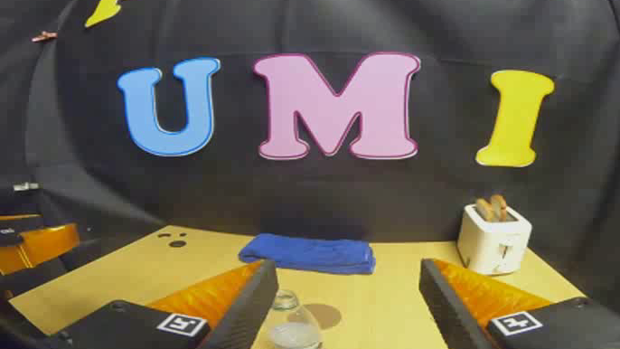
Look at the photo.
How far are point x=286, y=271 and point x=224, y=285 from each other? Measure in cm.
Just about 62.2 centimetres.
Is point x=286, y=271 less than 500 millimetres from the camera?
No
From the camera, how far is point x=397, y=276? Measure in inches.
Roughly 25.5 inches from the viewpoint.
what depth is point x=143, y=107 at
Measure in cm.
It's roughly 73.5 centimetres from the lens.
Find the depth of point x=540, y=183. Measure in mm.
Maybe 640 millimetres.
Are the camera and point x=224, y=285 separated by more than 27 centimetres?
No
